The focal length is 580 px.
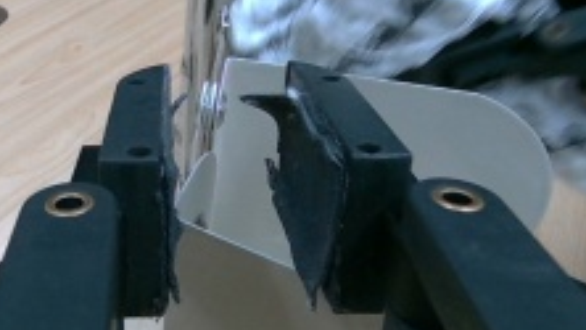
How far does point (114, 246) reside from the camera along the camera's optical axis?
2.55 inches

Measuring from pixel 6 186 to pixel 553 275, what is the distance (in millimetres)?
303

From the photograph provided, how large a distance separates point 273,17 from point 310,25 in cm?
1.3

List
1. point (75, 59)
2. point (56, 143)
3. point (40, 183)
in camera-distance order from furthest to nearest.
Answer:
point (75, 59) → point (56, 143) → point (40, 183)

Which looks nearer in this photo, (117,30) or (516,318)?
(516,318)

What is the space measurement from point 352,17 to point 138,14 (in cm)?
35.1

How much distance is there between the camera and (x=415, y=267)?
0.257ft

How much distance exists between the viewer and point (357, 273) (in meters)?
0.089

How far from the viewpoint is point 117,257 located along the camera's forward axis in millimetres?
64

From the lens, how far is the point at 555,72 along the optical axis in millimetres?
182

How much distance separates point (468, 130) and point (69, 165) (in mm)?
249

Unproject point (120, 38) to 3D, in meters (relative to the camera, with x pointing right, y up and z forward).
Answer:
(-0.138, 0.102, 0.439)

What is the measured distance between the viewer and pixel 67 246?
63mm

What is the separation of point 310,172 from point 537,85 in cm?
11.8

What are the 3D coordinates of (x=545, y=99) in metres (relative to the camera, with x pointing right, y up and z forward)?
(0.076, 0.021, 0.192)

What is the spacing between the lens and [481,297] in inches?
2.47

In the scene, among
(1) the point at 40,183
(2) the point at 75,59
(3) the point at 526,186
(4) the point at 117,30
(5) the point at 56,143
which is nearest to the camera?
(3) the point at 526,186

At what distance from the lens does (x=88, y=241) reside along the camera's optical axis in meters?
0.064

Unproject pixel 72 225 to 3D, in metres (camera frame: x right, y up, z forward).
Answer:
(-0.027, -0.007, 0.067)

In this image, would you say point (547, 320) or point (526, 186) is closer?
point (547, 320)

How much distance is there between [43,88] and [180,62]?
0.348 ft

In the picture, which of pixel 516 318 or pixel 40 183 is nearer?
pixel 516 318

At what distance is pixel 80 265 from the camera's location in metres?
0.061
